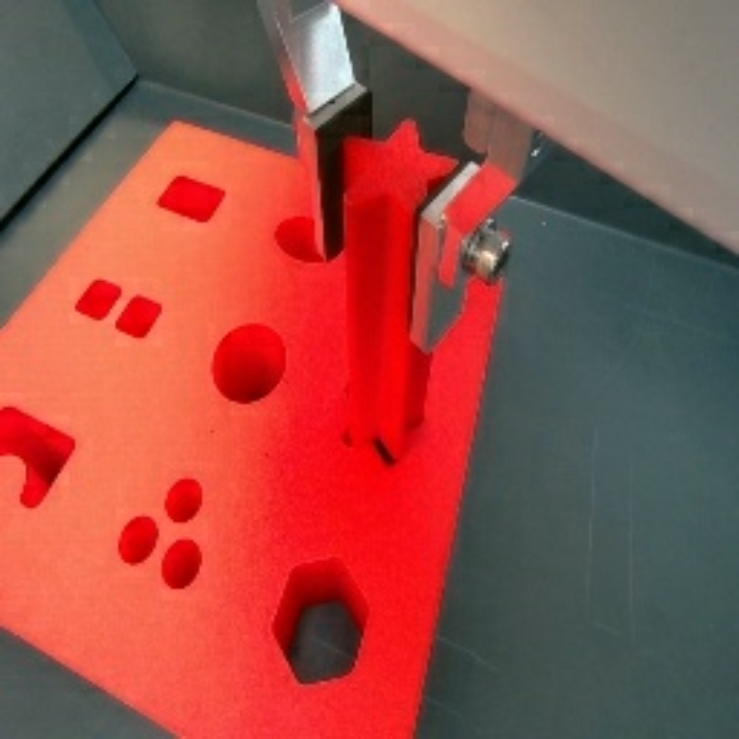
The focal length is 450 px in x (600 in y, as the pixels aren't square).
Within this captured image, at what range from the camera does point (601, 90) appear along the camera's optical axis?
2.43 inches

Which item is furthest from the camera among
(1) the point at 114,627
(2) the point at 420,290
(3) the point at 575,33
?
(1) the point at 114,627

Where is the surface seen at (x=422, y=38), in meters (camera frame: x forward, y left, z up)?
(0.076, -0.010, 0.042)

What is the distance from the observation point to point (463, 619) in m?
0.218

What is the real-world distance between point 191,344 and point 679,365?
298 mm

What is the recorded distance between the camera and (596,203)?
335 millimetres

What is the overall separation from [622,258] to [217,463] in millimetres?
302

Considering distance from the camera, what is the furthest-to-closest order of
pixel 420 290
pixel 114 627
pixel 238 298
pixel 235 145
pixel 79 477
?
pixel 235 145 > pixel 238 298 > pixel 79 477 > pixel 114 627 > pixel 420 290

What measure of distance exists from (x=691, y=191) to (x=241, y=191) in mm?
250

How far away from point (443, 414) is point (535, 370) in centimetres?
10.4

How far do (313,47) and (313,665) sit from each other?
0.607 ft

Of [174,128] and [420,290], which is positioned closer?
[420,290]

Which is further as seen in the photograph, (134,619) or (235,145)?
(235,145)

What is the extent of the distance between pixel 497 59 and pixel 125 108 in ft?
1.374

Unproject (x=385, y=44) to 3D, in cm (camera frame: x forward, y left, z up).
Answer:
(32.7, -1.8, 17.8)

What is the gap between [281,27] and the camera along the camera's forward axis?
11.5 cm

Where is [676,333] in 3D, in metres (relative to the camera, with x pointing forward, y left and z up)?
(0.301, -0.213, 0.018)

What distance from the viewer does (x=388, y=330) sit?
0.144 meters

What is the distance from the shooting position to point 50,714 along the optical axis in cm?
19.5

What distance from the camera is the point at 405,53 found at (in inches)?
12.78

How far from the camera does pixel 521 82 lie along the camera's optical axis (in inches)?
2.69

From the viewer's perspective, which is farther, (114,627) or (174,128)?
(174,128)

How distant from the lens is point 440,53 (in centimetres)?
7.5
